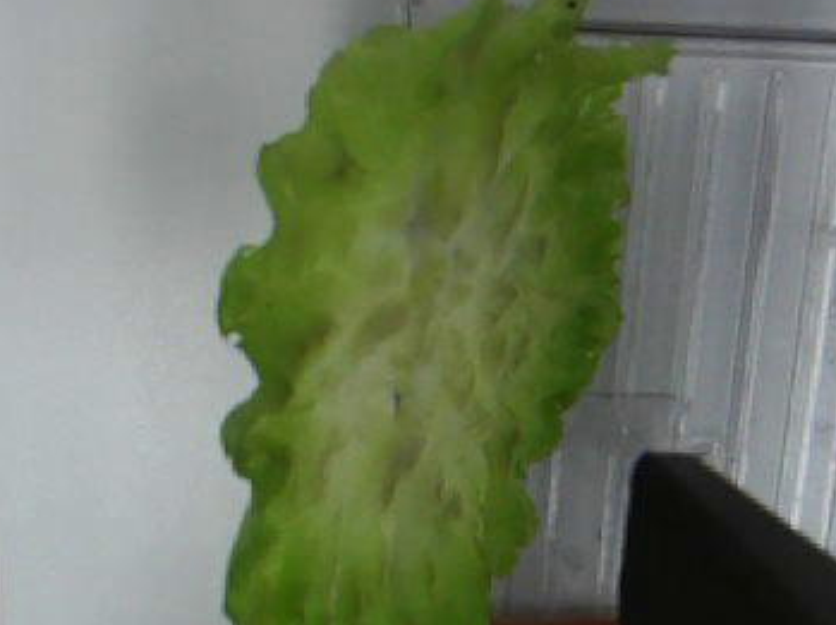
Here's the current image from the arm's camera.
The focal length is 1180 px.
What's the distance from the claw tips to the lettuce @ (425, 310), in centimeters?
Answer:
5.8 cm
